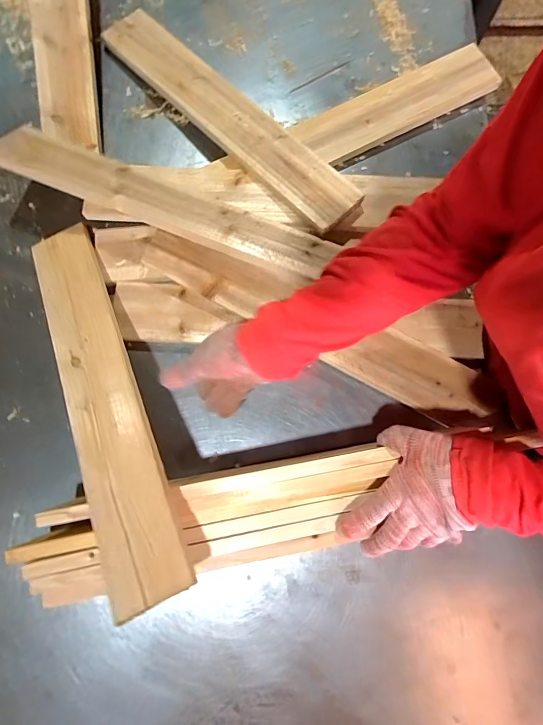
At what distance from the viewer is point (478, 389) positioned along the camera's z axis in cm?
47.7

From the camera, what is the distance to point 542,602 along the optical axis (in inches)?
17.65

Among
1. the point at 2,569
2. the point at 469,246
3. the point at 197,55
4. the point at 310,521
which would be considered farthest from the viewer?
the point at 197,55

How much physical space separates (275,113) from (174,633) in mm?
727

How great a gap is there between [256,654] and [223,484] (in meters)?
0.220

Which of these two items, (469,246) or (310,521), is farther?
(310,521)

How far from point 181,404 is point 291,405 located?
14.7 centimetres

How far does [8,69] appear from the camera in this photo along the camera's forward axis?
596mm

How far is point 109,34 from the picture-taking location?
576 millimetres

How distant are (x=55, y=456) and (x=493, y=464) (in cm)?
49.2

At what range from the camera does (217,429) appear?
1.587 feet

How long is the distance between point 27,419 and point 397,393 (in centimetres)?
47.6

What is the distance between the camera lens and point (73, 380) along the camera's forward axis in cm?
42.7

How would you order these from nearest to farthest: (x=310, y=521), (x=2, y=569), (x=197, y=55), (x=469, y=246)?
(x=469, y=246) < (x=310, y=521) < (x=2, y=569) < (x=197, y=55)

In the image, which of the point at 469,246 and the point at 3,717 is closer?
the point at 469,246

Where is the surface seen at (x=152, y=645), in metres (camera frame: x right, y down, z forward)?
(-0.139, 0.332, 0.438)

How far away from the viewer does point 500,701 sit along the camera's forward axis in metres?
0.437

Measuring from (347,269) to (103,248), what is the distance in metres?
0.356

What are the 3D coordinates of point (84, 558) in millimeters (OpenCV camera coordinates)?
(-192, 201, 383)

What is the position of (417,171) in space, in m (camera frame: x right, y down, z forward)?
(0.219, -0.286, 0.559)

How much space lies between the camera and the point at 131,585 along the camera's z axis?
1.107 ft

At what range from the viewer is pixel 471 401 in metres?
0.472
